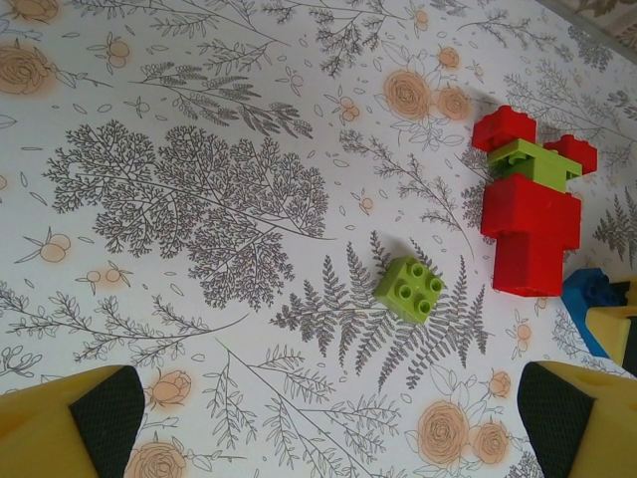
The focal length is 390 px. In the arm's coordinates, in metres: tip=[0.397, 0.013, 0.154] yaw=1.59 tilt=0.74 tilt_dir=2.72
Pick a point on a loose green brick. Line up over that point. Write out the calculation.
Loose green brick: at (410, 287)
Where the gripper would land: (242, 346)
Gap right in the picture ≈ 0.097 m
Gap up in the picture ≈ 0.033 m
Picture right, in the arm's axes = (cos(yaw), sin(yaw)) = (cos(1.59), sin(1.59)) = (-0.019, 1.000)
Picture up, in the arm's axes = (-sin(yaw), cos(yaw)) = (-1.000, -0.019)
Move = gap right · picture right + gap up · picture up = 0.097 · (-0.019, 1.000) + 0.033 · (-1.000, -0.019) = (-0.035, 0.096) m
Target = tip + move = (0.397, 0.013) + (-0.035, 0.096) = (0.362, 0.109) m
Distance to move = √((-0.035)² + 0.096²) = 0.102 m
Lined up to begin with (within 0.02 m)? 0.102 ≥ 0.02, so no
